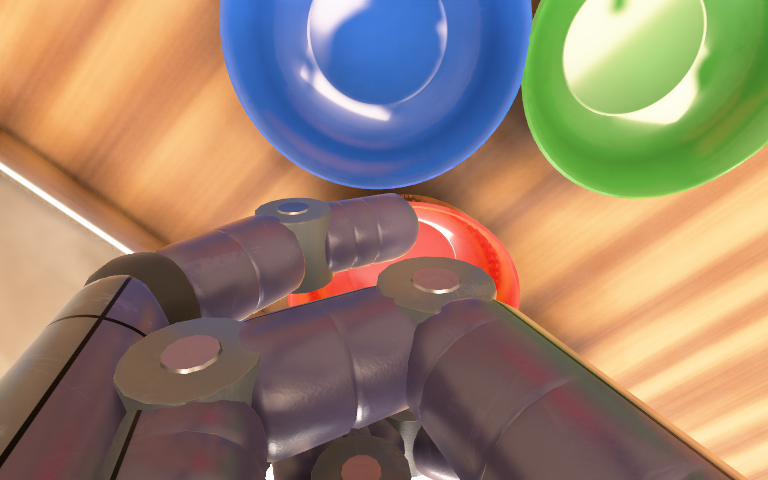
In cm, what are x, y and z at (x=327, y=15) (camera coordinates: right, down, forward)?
(-2.5, -10.1, 21.1)

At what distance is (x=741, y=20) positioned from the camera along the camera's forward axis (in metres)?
0.205

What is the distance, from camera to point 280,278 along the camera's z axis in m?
0.106

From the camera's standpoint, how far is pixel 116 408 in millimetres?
57

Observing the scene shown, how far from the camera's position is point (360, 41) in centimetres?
21.6

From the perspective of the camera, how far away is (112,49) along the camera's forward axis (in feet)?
0.739

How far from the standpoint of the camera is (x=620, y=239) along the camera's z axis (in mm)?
275

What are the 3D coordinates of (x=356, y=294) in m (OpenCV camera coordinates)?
(-0.005, 0.009, 0.079)

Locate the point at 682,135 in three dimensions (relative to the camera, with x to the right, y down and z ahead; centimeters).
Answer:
(14.4, -5.0, 22.5)

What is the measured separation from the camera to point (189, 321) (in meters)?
0.072

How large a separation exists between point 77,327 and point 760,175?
315mm

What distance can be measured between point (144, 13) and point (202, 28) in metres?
0.027

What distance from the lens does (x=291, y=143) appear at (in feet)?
0.679

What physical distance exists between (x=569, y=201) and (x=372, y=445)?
20.3 cm

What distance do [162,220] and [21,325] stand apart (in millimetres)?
127

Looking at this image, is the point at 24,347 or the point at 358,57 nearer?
the point at 358,57

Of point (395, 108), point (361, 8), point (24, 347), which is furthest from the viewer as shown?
point (24, 347)

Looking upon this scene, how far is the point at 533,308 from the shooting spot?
0.985 ft

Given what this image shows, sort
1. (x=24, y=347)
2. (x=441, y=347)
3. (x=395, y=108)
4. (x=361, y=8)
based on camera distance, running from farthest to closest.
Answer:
(x=24, y=347)
(x=395, y=108)
(x=361, y=8)
(x=441, y=347)

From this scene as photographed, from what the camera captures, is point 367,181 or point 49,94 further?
point 49,94

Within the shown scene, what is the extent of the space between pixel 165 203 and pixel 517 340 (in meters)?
0.249

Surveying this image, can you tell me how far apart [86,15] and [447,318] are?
0.239 m

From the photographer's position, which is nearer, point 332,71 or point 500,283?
point 332,71
